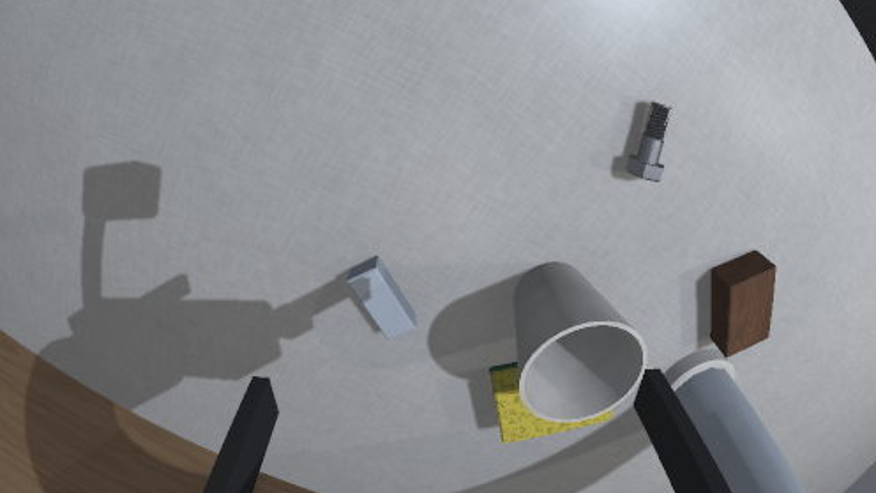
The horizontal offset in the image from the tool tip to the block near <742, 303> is 251 mm to the right.
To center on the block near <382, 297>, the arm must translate left.
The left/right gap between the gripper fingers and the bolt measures 137 mm to the right.
